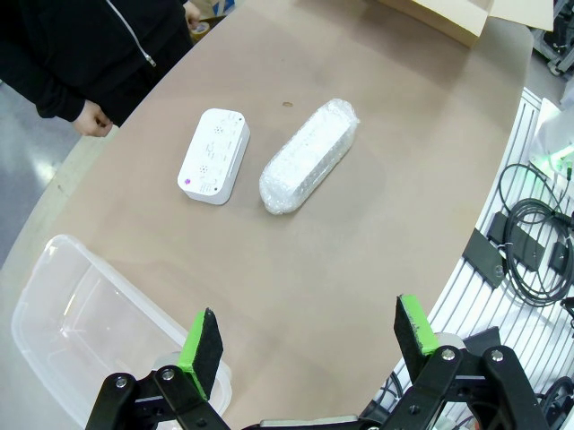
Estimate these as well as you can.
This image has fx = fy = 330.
Query: Give the depth of the wrapped clock at [310, 156] relative to the camera. Use a full sentence.
Result: The z-distance from the camera to the wrapped clock at [310, 156] is 40.4 cm.
Query: Quick one: the point at [463, 294] nearer the lens than the bare clock at [214, 156]? Reply YES or NO.
Result: NO
Query: If you measured straight from the wrapped clock at [310, 156] to the point at [39, 226] with a ruler, what would you get? Use a full sentence.
Result: In the real scene, the wrapped clock at [310, 156] and the point at [39, 226] are separated by 178.2 cm, point to point.
Query: If you measured straight from the bare clock at [214, 156] to the point at [308, 86] with a ruler, what would you get? Use a full sentence.
Result: The distance from the bare clock at [214, 156] to the point at [308, 86] is 20.6 cm.
